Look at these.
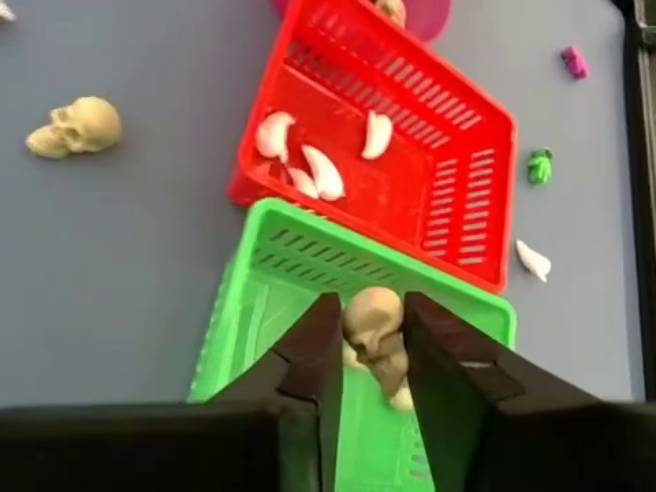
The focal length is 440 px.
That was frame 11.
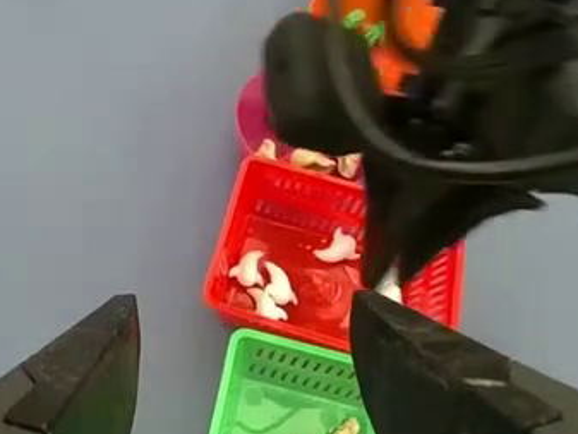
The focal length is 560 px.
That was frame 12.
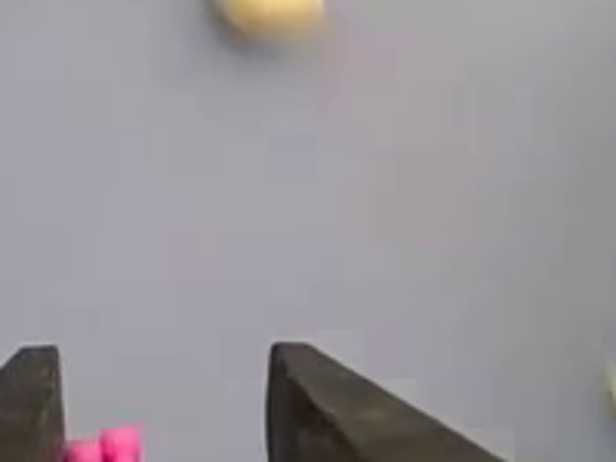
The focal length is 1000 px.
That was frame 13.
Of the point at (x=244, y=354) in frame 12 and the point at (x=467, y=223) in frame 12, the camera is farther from the point at (x=244, y=354) in frame 12.
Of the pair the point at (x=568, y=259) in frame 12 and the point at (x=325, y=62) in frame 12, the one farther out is the point at (x=568, y=259) in frame 12.
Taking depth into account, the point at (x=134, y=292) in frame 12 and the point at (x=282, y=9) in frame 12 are 0.31 meters apart.
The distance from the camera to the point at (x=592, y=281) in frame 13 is 0.25 meters.
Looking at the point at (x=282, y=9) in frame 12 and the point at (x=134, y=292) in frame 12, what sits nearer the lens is the point at (x=134, y=292) in frame 12.
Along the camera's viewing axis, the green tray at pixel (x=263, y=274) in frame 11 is 0.21 meters out.
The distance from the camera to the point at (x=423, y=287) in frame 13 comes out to 0.23 meters.
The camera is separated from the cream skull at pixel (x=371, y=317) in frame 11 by 0.10 meters.
